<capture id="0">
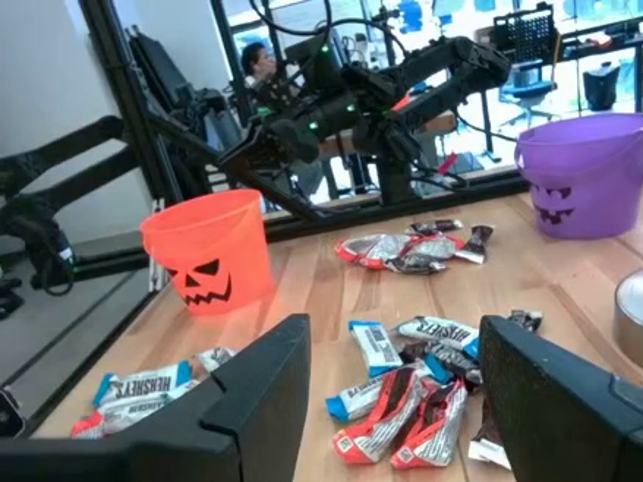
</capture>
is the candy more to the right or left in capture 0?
Right

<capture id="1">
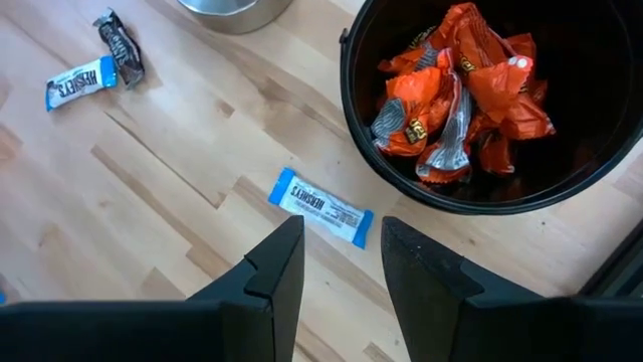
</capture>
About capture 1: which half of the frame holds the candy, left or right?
Left

